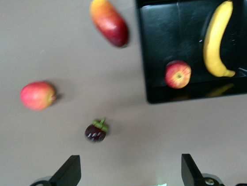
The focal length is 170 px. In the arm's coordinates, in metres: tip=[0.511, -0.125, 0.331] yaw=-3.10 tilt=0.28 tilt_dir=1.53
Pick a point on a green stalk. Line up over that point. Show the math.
Green stalk: pixel (100, 125)
Where the gripper would land: (141, 72)
Gap right in the picture ≈ -0.124 m
Gap up in the picture ≈ -0.152 m
Picture right, in the arm's axes = (cos(yaw), sin(yaw)) = (cos(-3.10), sin(-3.10)) = (-0.999, -0.042)
Picture up, in the arm's axes = (-sin(yaw), cos(yaw)) = (0.042, -0.999)
Move = gap right × picture right + gap up × picture up = -0.124 × (-0.999, -0.042) + (-0.152) × (0.042, -0.999) = (0.117, 0.157) m
Goal = tip + move = (0.511, -0.125) + (0.117, 0.157) = (0.628, 0.032) m
Distance to move = √(0.117² + 0.157²) = 0.196 m
Lined up before the move (within 0.02 m)? 0.196 ≥ 0.02, so no
